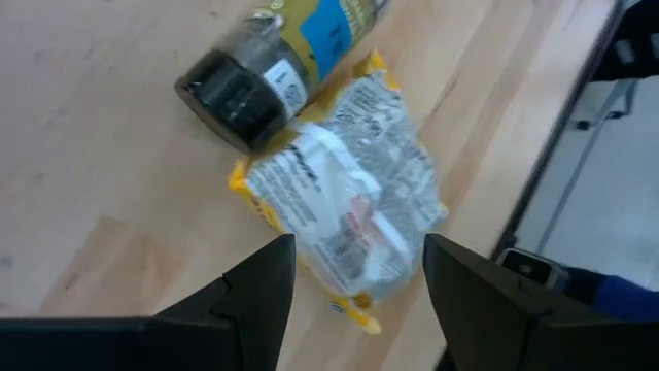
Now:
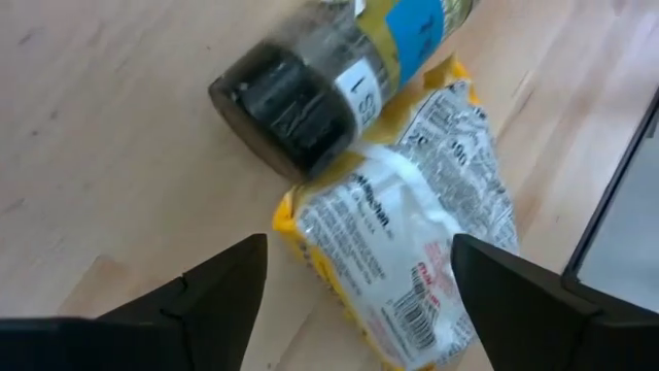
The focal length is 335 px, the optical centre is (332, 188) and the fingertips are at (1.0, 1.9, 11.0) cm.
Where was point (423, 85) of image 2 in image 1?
[353, 74]
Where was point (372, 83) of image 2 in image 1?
[293, 77]
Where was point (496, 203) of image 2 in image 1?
[417, 167]
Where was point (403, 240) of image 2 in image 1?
[330, 193]
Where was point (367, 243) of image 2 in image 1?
[300, 195]
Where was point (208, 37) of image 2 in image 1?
[174, 47]
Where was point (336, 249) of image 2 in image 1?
[275, 199]
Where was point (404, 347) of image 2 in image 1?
[339, 277]
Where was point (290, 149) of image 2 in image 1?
[237, 129]
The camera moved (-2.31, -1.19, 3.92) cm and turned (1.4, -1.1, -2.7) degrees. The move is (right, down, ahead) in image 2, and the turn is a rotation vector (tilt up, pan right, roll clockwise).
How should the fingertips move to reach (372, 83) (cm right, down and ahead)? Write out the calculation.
Same point in image 1: (293, 77)
Lens distortion: small
Without the rotation = (293, 77) rotated by (-1.4, 1.1, 2.7) degrees = (305, 85)
Parallax in x = 305 − 372 = -67 px
Pixels from centre = 305 − 332 = -27 px
Depth = (focal length × move right − pixels from centre × move ahead) ÷ parallax = (335 × (-2.31) − (-27) × 3.92) ÷ (-67) = (-773.85 − (-105.84)) ÷ (-67) = -668.01 ÷ (-67) = 10.0 cm
Right of the camera = (x − centre x) × depth ÷ focal length = (372 − 332) × 10.0 ÷ 335 = 1.2 cm
Down from the camera = (y − centre y) × depth ÷ focal length = (83 − 188) × 10.0 ÷ 335 = -3.1 cm
From the fingertips = (right, down, depth) − fingertips = (1.2, -3.1, 10.0) − (1.0, 1.9, 11.0) = (0.2, -5.0, -1.0) cm
Between the fingers? no
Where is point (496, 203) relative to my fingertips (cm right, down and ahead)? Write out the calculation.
Same point in image 1: (417, 167)
Lens distortion: small
Without the rotation = (417, 167) rotated by (-1.4, 1.1, 2.7) degrees = (424, 179)
Parallax in x = 424 − 496 = -72 px
Pixels from centre = 424 − 332 = 92 px
Depth = (focal length × move right − pixels from centre × move ahead) ÷ parallax = (335 × (-2.31) − 92 × 3.92) ÷ (-72) = (-773.85 − 360.64) ÷ (-72) = -1134.49 ÷ (-72) = 15.8 cm
Right of the camera = (x − centre x) × depth ÷ focal length = (496 − 332) × 15.8 ÷ 335 = 7.7 cm
Down from the camera = (y − centre y) × depth ÷ focal length = (203 − 188) × 15.8 ÷ 335 = 0.7 cm
From the fingertips = (right, down, depth) − fingertips = (7.7, 0.7, 15.8) − (1.0, 1.9, 11.0) = (6.7, -1.2, 4.8) cm
Between the fingers? no
